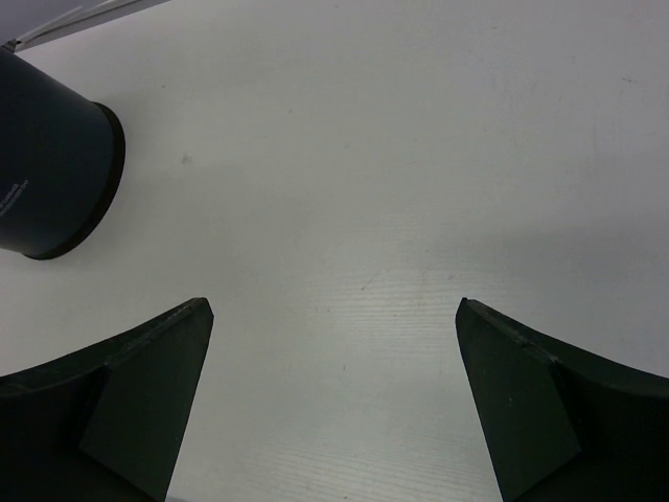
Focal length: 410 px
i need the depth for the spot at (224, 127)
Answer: 472 millimetres.
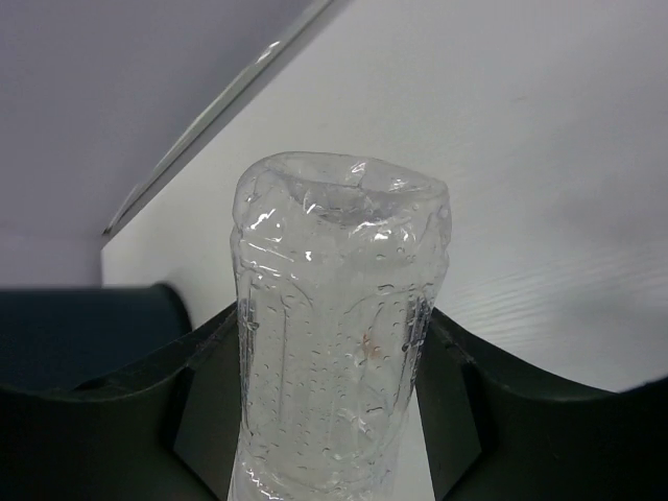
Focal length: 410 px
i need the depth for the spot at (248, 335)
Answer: 132 millimetres.
